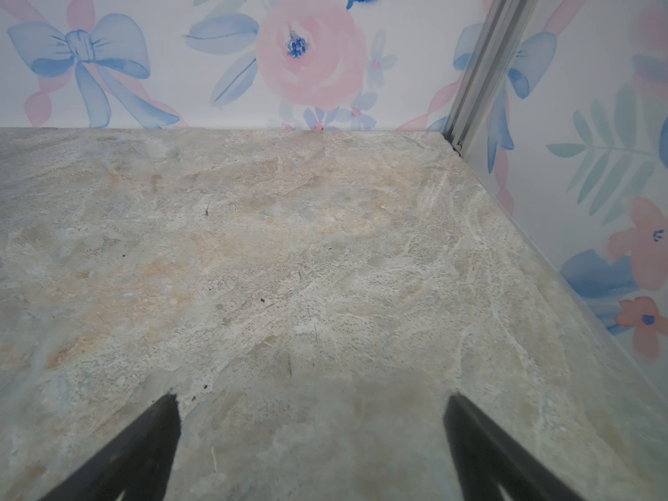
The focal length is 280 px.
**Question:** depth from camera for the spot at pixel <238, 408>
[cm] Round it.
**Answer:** 16 centimetres

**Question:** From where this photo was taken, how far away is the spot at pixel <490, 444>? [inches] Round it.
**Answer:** 3 inches

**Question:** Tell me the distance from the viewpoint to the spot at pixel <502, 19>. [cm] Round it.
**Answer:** 36 centimetres

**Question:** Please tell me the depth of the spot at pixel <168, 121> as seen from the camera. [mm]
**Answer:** 361 millimetres

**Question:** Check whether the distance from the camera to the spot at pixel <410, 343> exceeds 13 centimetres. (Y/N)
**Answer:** Y

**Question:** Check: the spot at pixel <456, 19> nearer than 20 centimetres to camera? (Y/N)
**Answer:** N

